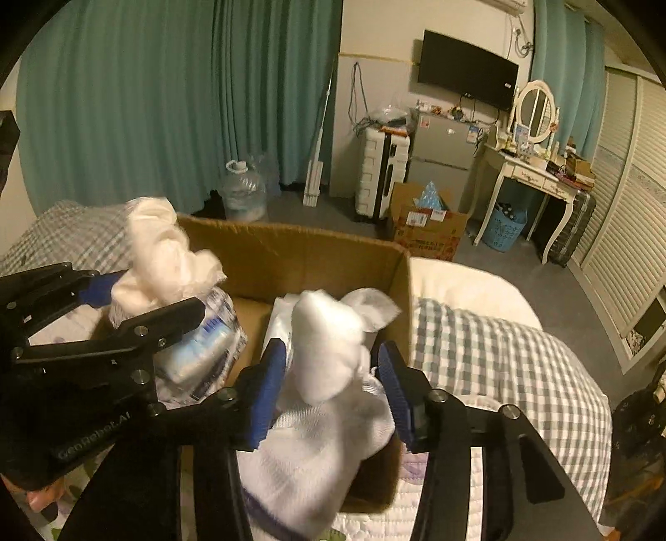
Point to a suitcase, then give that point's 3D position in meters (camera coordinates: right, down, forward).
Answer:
[383,175], at (0.306, -0.625, 1.427)

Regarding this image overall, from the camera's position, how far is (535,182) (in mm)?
1190

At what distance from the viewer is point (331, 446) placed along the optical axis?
8.9 cm

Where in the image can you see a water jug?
(244, 192)

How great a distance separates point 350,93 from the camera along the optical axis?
1441 millimetres

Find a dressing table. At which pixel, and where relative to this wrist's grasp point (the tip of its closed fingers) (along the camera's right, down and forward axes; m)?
(529,175), offset (1.255, -0.704, 1.048)

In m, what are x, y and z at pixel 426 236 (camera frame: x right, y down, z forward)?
(0.503, -0.233, 1.290)

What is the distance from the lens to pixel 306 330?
0.125m

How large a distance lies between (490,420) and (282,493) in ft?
0.256

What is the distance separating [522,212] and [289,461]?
2.121 meters

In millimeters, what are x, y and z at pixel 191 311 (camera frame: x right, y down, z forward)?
(-68, 15, 110)

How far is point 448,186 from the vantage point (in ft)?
4.714

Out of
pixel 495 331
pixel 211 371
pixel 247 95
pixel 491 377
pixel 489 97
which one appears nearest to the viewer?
pixel 211 371

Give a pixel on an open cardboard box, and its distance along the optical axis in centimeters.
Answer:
(316, 254), 20.7 centimeters

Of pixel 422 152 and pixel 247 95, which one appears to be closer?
pixel 422 152

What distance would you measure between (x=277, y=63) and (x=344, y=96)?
1.900 feet

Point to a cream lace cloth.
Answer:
(162,254)

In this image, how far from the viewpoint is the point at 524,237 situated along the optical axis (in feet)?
5.907

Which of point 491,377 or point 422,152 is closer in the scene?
point 491,377

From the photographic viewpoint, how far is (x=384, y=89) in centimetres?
137.6

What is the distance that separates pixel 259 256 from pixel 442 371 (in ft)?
0.670

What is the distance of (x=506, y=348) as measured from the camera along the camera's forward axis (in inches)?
9.21

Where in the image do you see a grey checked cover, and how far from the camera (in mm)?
(499, 357), 226 mm
